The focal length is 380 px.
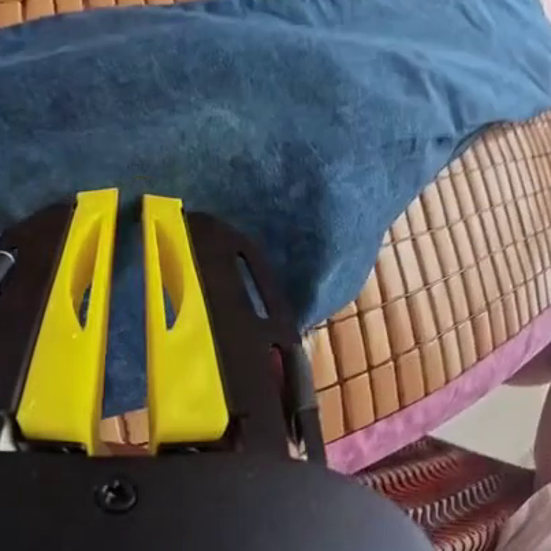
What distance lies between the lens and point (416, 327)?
1.042 ft

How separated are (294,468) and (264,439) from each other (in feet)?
0.033

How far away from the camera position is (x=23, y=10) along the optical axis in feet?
0.682

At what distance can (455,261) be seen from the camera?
13.55 inches

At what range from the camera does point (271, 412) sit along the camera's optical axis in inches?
2.93

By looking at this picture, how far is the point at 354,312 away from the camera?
29.0 cm

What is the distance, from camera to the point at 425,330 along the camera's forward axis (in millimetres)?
322

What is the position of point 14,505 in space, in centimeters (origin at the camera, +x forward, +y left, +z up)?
(4.3, 3.3, -3.6)

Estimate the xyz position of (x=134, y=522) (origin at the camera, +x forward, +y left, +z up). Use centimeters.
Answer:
(4.8, 1.6, -3.6)

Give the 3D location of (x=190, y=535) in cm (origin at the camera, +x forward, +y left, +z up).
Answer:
(5.0, 0.9, -3.8)

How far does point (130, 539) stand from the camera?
46 millimetres

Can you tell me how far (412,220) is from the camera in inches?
12.79

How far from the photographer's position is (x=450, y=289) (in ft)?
1.111

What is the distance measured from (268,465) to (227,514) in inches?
0.41
